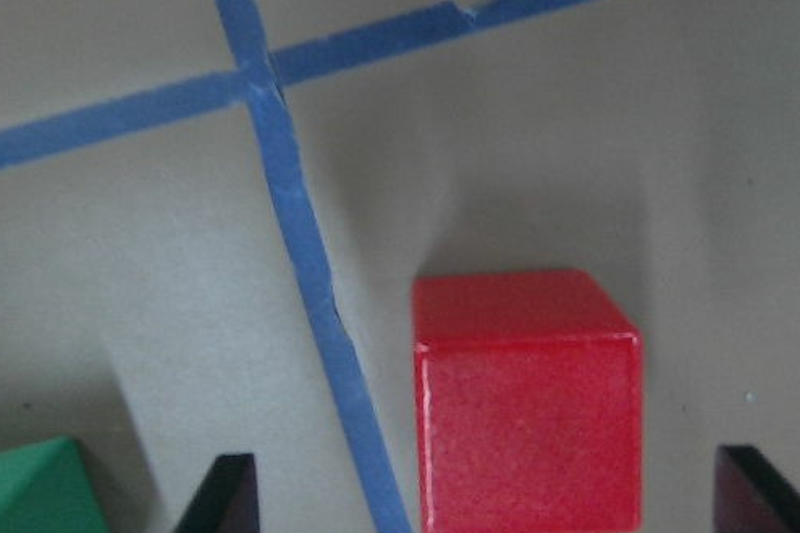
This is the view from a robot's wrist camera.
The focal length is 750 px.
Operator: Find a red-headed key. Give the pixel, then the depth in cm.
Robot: I don't see the red-headed key anywhere in the frame.
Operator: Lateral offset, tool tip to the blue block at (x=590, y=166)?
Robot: I can't answer that: there isn't a blue block in the photo.
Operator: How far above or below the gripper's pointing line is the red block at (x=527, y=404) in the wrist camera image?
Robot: up: 1.3 centimetres
